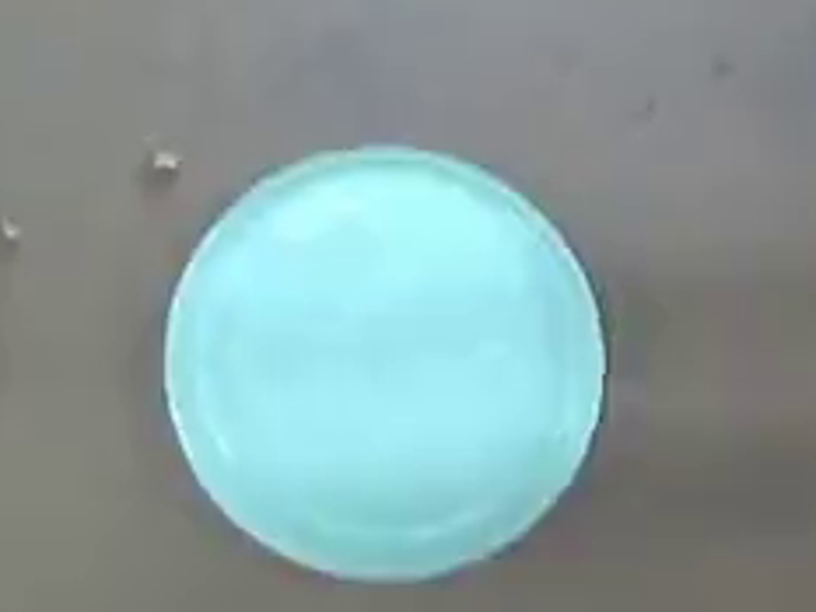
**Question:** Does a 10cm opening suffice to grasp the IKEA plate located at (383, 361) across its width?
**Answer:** no

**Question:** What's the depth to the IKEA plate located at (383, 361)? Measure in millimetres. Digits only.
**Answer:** 586

